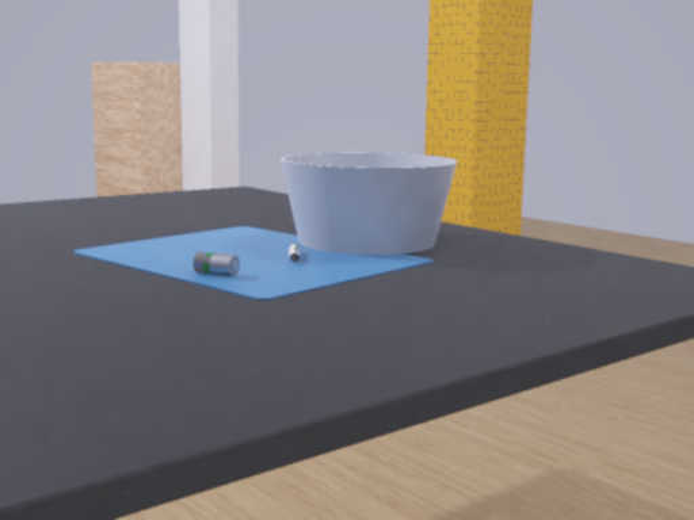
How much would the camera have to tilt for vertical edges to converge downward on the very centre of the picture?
79 degrees
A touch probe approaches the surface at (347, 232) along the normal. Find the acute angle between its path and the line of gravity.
77 degrees
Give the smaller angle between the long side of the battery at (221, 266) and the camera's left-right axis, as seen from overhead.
24 degrees
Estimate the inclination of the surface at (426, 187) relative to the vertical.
12 degrees
